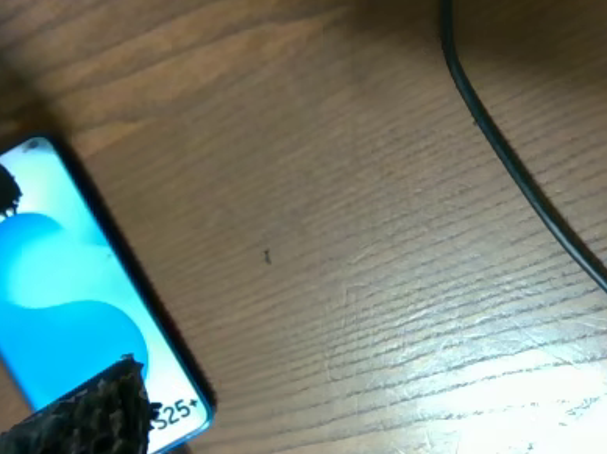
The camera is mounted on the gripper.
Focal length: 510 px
1. Q: how far are the fingertips from the phone at (50, 280)? In centimeters, please. Digits only.
20.7
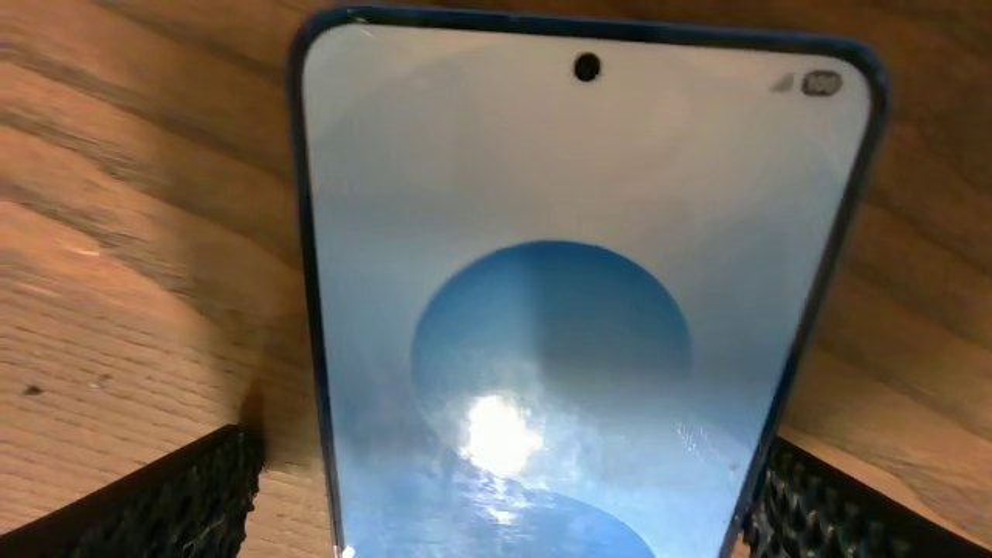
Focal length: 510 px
2. Q: how far are the fingertips from the phone at (580, 179)? In centimeters, please. Digits only.
5.6
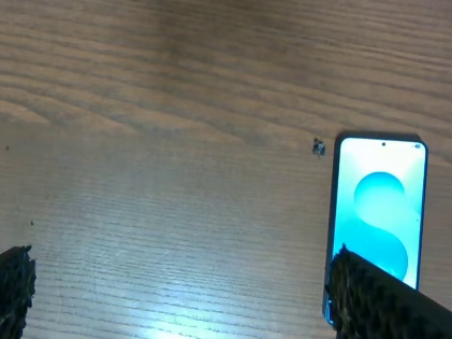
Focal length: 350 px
3. Q: how far are the fingertips from the wooden side board at (173, 226)? In centimeters, please. Digits only.
19.6
